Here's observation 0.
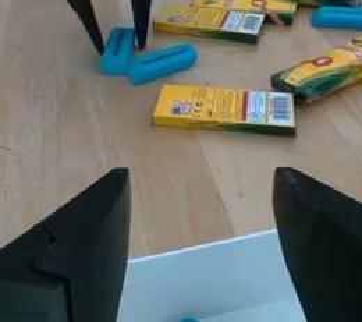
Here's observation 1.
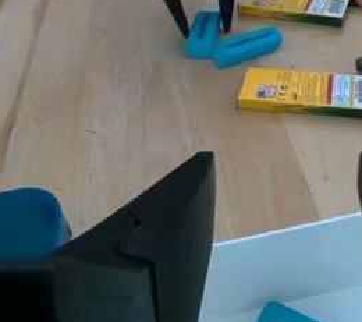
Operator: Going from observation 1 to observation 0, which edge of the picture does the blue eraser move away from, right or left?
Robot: Right.
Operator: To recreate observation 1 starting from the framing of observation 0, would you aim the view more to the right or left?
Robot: Left.
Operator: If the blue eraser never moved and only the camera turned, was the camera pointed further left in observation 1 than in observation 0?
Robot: Yes.
